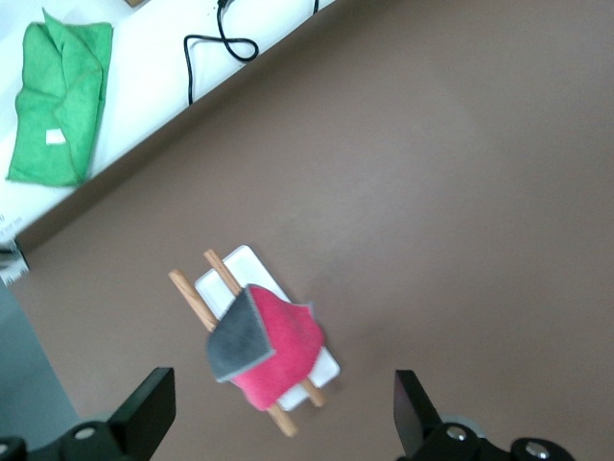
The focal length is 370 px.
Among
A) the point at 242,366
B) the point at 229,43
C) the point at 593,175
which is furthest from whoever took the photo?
the point at 229,43

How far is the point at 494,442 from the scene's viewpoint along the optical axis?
51.2cm

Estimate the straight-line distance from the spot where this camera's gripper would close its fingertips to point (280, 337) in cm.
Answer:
29.6

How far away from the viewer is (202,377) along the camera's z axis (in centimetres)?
56.7

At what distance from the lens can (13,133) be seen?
0.628 metres

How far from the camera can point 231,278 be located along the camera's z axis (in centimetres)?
47.0

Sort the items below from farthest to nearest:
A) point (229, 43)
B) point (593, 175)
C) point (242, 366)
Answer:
point (229, 43), point (593, 175), point (242, 366)

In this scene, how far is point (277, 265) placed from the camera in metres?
0.566

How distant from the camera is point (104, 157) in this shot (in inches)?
24.02

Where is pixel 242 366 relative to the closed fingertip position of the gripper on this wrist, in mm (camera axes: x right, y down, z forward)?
(-67, 87, 257)

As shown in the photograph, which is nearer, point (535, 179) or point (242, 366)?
point (242, 366)

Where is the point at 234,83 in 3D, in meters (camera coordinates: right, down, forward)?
(-0.121, -0.243, 0.594)

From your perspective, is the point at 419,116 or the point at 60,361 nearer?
the point at 419,116

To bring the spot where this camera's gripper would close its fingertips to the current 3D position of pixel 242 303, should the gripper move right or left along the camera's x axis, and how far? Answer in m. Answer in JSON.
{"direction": "left", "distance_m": 0.069}

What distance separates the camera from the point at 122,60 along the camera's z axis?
0.617m

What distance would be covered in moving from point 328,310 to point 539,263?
0.308 meters

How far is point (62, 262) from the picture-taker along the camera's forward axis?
0.607 metres

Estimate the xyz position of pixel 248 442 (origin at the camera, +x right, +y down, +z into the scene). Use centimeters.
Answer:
(-9.1, 31.0, 55.2)

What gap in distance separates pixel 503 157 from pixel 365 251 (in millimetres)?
242

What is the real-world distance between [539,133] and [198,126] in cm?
51.8

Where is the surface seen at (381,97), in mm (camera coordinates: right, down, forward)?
(109, -209, 566)

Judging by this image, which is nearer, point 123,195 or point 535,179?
point 535,179

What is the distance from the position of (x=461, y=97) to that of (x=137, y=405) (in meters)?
0.579

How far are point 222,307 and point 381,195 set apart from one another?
0.295m

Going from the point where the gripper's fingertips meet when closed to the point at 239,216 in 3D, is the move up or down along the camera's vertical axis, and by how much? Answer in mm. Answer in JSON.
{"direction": "up", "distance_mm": 90}

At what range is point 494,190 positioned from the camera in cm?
53.7

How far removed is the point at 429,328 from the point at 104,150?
23.10 inches
